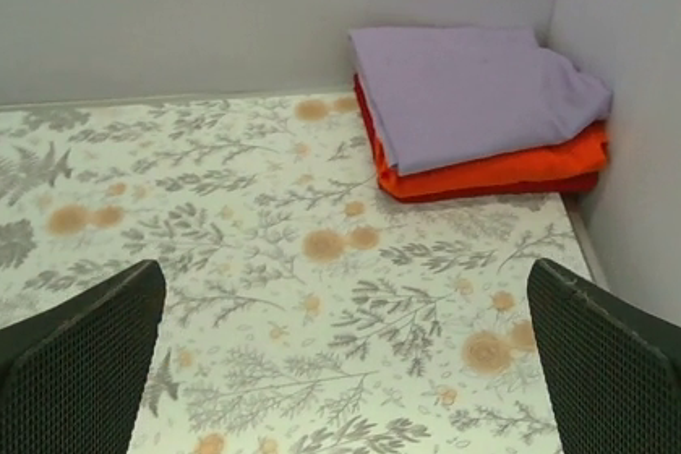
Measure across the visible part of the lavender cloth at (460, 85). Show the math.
True span ≈ 21.5 cm
Edge pixels: (371, 104), (571, 63)
Span in pixels = sqrt((571 - 371)^2 + (104 - 63)^2) = 204 px
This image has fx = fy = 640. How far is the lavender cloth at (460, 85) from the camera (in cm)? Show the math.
Distance = focal length * true span / span in pixels = 640 * 21.5 / 204 = 67.5 cm
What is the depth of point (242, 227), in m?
0.63
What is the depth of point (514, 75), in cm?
66.6
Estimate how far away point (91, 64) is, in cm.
75.5
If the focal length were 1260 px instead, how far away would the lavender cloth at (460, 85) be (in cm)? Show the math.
Distance = focal length * true span / span in pixels = 1260 * 21.5 / 204 = 132.8 cm
